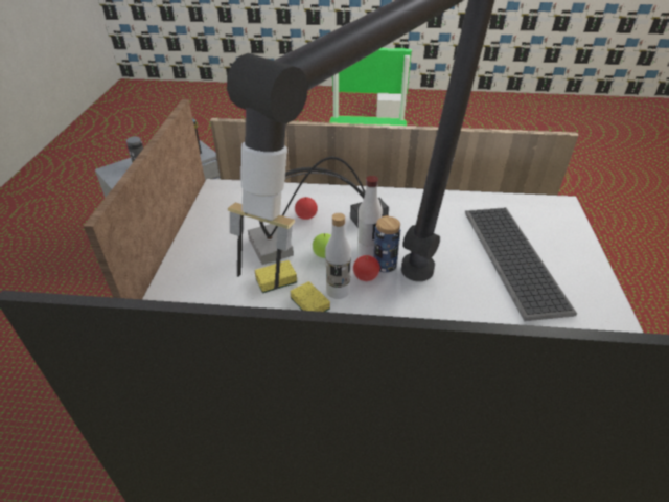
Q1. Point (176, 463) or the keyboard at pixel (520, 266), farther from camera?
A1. the keyboard at pixel (520, 266)

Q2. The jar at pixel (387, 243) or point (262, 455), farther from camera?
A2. the jar at pixel (387, 243)

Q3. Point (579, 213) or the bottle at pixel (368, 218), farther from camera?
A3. point (579, 213)

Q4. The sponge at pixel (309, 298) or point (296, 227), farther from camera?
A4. point (296, 227)

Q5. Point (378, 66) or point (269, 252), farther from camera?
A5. point (378, 66)

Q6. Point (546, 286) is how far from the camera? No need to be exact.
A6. 4 feet

